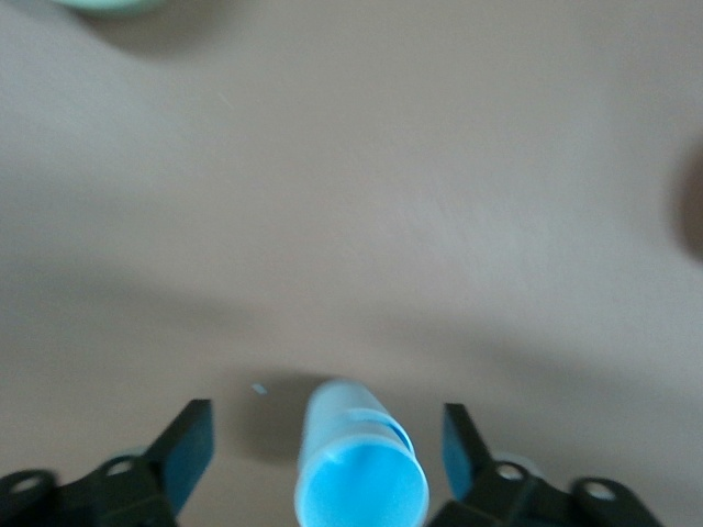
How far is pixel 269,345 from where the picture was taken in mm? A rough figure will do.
About 342 mm.
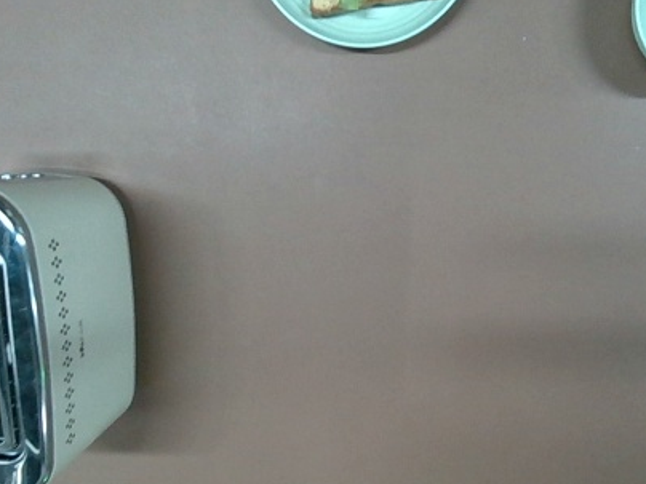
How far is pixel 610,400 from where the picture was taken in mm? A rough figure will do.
About 588 mm.
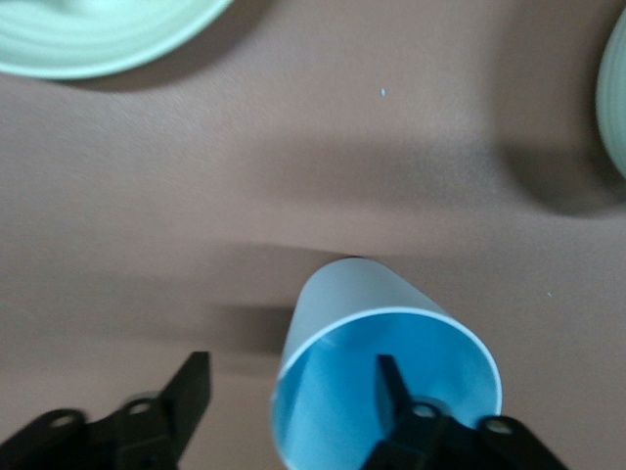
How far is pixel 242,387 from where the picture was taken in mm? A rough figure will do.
About 213 mm.
